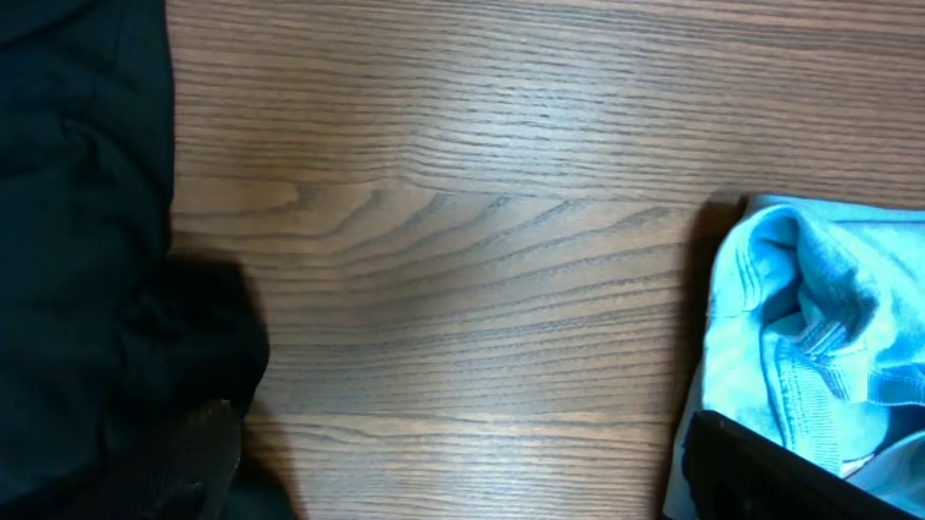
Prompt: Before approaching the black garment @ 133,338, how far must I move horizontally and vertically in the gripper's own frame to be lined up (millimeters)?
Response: Left by 143 millimetres and down by 47 millimetres.

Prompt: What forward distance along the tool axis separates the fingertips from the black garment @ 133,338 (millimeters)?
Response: 95 millimetres.

